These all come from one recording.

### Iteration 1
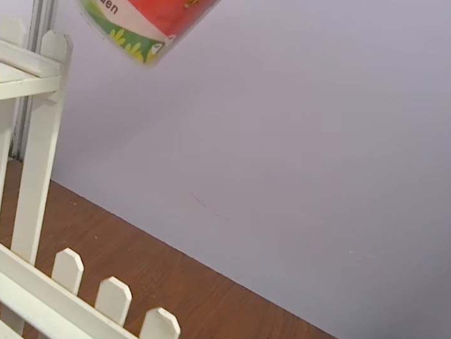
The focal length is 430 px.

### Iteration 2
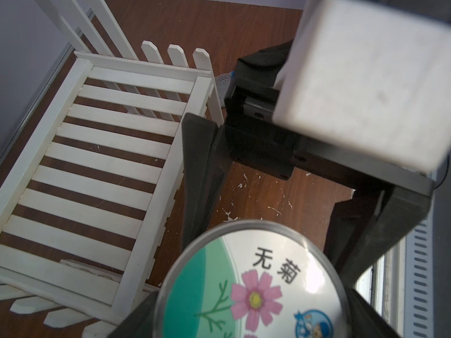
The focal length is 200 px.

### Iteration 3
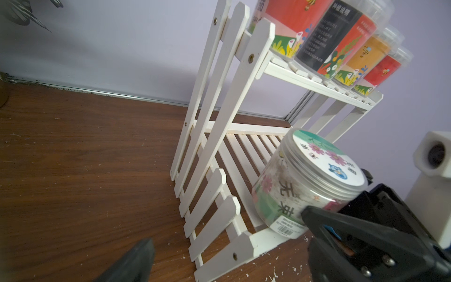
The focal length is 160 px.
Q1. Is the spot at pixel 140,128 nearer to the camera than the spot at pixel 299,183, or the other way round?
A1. spot at pixel 299,183

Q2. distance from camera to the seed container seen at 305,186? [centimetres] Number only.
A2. 14.2

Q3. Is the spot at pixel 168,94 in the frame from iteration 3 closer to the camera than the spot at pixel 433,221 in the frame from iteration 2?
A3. no

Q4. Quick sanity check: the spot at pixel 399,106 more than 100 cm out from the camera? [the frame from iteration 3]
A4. no

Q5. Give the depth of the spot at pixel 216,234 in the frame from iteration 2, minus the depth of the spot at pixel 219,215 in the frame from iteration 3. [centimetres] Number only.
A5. -9.8

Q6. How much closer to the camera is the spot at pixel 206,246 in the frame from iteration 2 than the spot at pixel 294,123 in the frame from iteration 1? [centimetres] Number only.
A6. 54.3

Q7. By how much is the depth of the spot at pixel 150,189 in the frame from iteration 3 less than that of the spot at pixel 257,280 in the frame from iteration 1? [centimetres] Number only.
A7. 37.4

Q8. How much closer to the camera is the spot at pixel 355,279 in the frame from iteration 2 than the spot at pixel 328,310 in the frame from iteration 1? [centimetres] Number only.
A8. 56.7

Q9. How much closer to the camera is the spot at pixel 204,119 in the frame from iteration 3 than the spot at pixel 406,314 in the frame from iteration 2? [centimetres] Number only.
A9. 5.3

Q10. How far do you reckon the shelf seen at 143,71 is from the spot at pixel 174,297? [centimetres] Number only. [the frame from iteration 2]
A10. 30.5

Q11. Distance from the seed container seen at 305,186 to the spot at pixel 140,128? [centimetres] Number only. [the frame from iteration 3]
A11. 38.8

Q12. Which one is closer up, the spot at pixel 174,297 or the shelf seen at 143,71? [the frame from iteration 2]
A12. spot at pixel 174,297

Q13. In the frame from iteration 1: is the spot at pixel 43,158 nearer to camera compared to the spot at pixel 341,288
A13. yes

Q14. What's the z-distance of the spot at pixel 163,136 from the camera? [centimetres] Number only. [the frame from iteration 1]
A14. 67.2

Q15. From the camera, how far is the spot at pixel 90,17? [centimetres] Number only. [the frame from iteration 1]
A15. 18.9

